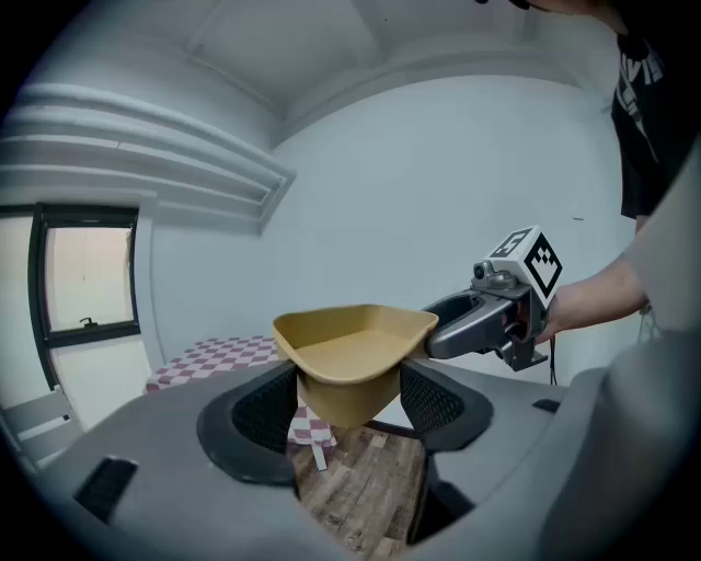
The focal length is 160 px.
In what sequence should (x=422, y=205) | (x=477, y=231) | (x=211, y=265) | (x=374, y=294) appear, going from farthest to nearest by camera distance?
(x=211, y=265) > (x=374, y=294) > (x=422, y=205) > (x=477, y=231)

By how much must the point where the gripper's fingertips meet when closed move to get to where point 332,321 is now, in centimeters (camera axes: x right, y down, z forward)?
(-2.7, -1.1, 5.2)

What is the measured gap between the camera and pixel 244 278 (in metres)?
1.364

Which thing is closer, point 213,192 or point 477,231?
point 477,231

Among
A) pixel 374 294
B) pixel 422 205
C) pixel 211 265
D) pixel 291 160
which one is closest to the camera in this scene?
pixel 422 205

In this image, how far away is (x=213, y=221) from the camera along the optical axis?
1.095m

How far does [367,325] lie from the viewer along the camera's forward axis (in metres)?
0.192

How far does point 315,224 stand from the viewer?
1.149 m

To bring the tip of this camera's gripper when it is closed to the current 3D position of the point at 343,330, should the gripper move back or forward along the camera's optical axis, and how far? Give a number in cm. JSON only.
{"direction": "forward", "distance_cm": 6.2}

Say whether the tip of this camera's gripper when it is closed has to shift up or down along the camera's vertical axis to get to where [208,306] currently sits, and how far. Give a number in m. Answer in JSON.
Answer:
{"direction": "down", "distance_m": 0.158}

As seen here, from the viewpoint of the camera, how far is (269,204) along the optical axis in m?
1.410

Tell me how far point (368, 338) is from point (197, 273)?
4.777ft

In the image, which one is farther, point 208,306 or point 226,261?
point 226,261

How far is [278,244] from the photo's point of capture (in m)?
1.357

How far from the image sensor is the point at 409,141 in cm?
79.6

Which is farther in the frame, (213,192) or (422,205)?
(213,192)

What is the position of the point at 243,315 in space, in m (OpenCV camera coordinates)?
(-0.977, 0.323, 1.329)

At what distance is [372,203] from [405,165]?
0.972 ft

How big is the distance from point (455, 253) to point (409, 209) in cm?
33.8

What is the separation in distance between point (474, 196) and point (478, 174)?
0.130 meters

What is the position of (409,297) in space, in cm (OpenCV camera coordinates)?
(31.5, 9.9, 87.4)

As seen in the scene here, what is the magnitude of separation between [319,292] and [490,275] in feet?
3.500

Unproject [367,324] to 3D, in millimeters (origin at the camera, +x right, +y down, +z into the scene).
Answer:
(19, 54, 192)

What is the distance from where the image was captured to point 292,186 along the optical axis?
1.258 meters

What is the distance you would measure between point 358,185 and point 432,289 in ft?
2.530

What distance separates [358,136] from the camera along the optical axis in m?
0.946

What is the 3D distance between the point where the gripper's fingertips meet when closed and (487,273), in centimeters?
21.6
